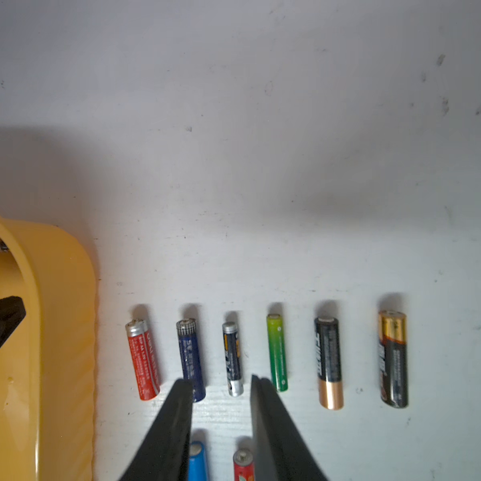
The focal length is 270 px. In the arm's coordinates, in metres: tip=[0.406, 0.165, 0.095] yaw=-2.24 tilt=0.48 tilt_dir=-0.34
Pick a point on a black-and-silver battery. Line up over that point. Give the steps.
Black-and-silver battery: at (230, 326)
Spot straight below the gripper: (239, 322)
Gap right in the picture ≈ -0.004 m
Gap up in the picture ≈ -0.001 m
Picture right, in the arm's axes = (cos(yaw), sin(yaw)) = (cos(-2.24), sin(-2.24)) = (-0.620, -0.784)
Picture up, in the arm's axes = (-sin(yaw), cos(yaw)) = (0.784, -0.620)
Move = gap right × picture right + gap up × picture up = -0.004 × (-0.620, -0.784) + (-0.001) × (0.784, -0.620) = (0.002, 0.004) m
Goal = tip + move = (0.406, 0.165) + (0.002, 0.004) = (0.408, 0.169) m
Distance to move = √(0.002² + 0.004²) = 0.004 m
Already lined up (within 0.02 m)? 0.004 < 0.02, so yes
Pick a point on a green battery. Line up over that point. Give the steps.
Green battery: at (272, 319)
Spot straight below the gripper: (239, 322)
Gap right in the picture ≈ 0.022 m
Gap up in the picture ≈ 0.005 m
Picture right, in the arm's axes = (cos(yaw), sin(yaw)) = (cos(-2.24), sin(-2.24)) = (-0.620, -0.784)
Picture up, in the arm's axes = (-sin(yaw), cos(yaw)) = (0.784, -0.620)
Move = gap right × picture right + gap up × picture up = 0.022 × (-0.620, -0.784) + 0.005 × (0.784, -0.620) = (-0.010, -0.020) m
Goal = tip + move = (0.406, 0.165) + (-0.010, -0.020) = (0.396, 0.145) m
Distance to move = √((-0.010)² + (-0.020)²) = 0.022 m
Already lined up (within 0.02 m)? 0.022 ≥ 0.02, so no
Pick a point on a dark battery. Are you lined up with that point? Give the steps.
Dark battery: at (393, 334)
Spot straight below the gripper: (239, 322)
Gap right in the picture ≈ 0.087 m
Gap up in the picture ≈ 0.001 m
Picture right, in the arm's axes = (cos(yaw), sin(yaw)) = (cos(-2.24), sin(-2.24)) = (-0.620, -0.784)
Picture up, in the arm's axes = (-sin(yaw), cos(yaw)) = (0.784, -0.620)
Move = gap right × picture right + gap up × picture up = 0.087 × (-0.620, -0.784) + 0.001 × (0.784, -0.620) = (-0.053, -0.069) m
Goal = tip + move = (0.406, 0.165) + (-0.053, -0.069) = (0.353, 0.096) m
Distance to move = √((-0.053)² + (-0.069)²) = 0.087 m
Lined up (within 0.02 m)? 0.087 ≥ 0.02, so no
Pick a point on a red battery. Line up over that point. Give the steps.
Red battery: at (139, 336)
Spot straight below the gripper: (239, 322)
Gap right in the picture ≈ -0.064 m
Gap up in the picture ≈ -0.010 m
Picture right, in the arm's axes = (cos(yaw), sin(yaw)) = (cos(-2.24), sin(-2.24)) = (-0.620, -0.784)
Picture up, in the arm's axes = (-sin(yaw), cos(yaw)) = (0.784, -0.620)
Move = gap right × picture right + gap up × picture up = -0.064 × (-0.620, -0.784) + (-0.010) × (0.784, -0.620) = (0.032, 0.056) m
Goal = tip + move = (0.406, 0.165) + (0.032, 0.056) = (0.438, 0.221) m
Distance to move = √(0.032² + 0.056²) = 0.064 m
Already lined up (within 0.02 m)? 0.064 ≥ 0.02, so no
